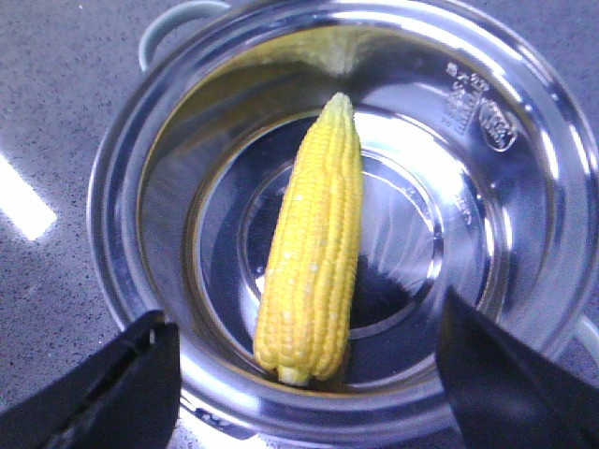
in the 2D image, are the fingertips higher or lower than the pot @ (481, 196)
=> lower
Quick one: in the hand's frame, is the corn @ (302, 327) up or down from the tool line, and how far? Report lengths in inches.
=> 2.4 down
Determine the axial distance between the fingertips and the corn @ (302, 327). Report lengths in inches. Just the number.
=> 3.7
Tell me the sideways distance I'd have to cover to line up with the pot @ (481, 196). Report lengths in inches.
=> 4.2 to the right
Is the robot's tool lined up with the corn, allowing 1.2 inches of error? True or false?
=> false
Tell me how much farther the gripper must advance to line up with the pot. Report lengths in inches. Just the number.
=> 6.6
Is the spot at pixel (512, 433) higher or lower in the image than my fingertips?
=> lower
